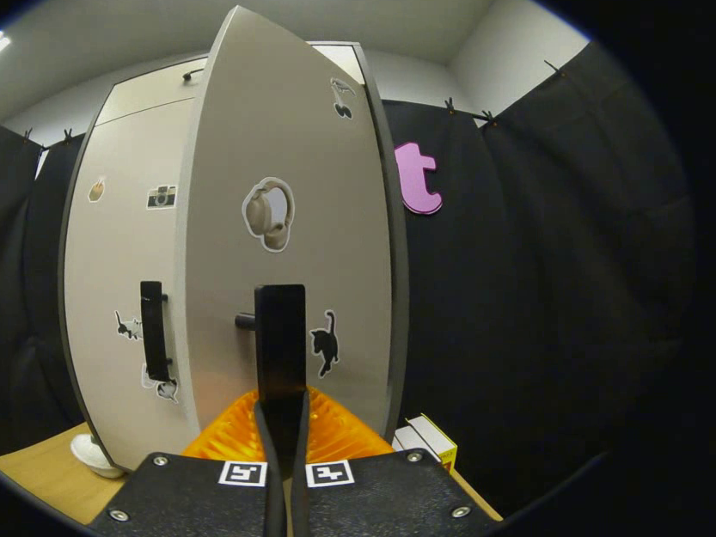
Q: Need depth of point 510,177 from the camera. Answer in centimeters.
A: Around 96.9 centimeters
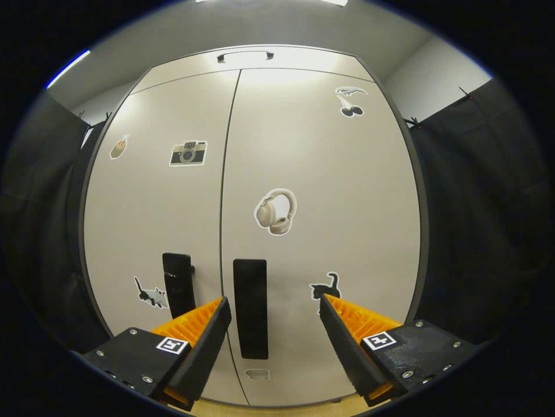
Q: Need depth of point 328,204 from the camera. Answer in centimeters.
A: Around 20.2 centimeters
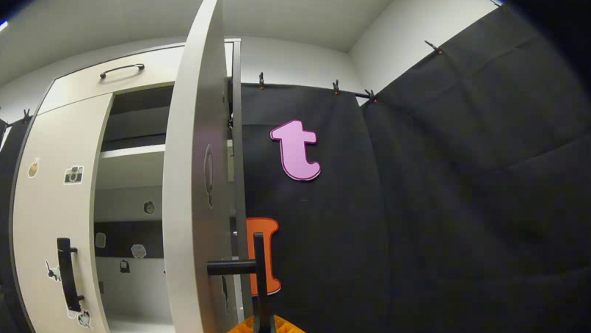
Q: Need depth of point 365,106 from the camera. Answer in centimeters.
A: Around 129.4 centimeters
